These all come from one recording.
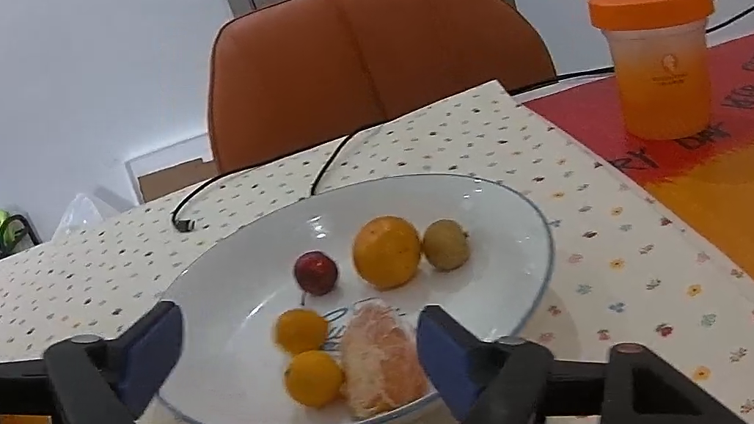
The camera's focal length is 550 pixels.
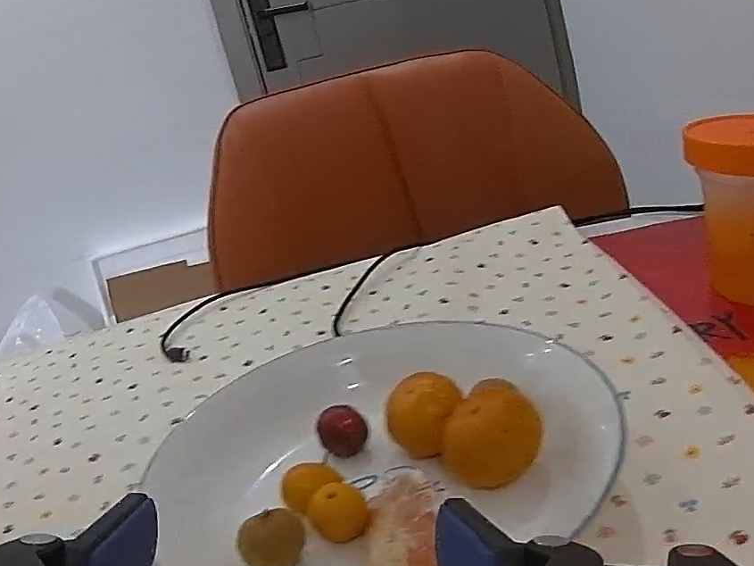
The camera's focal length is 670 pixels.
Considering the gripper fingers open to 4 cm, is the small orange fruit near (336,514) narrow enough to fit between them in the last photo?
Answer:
yes
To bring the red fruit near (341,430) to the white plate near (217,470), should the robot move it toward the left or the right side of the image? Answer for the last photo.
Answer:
left
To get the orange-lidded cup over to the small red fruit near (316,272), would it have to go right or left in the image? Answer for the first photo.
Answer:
left
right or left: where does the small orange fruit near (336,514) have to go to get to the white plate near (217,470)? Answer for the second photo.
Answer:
left
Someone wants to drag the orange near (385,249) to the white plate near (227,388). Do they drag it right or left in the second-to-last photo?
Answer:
left
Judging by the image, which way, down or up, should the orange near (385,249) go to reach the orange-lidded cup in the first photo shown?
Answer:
up
